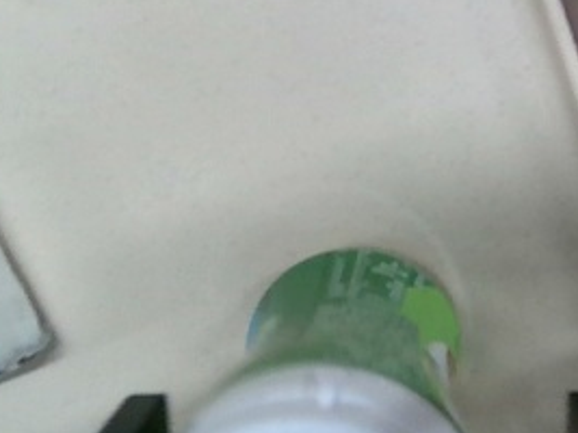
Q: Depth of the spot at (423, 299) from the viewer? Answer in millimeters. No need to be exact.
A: 192 millimetres.
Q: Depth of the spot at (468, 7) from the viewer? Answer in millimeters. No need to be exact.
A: 185 millimetres.
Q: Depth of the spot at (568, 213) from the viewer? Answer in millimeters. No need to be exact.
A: 190 millimetres.
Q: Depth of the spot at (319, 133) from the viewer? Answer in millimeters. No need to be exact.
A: 201 millimetres.
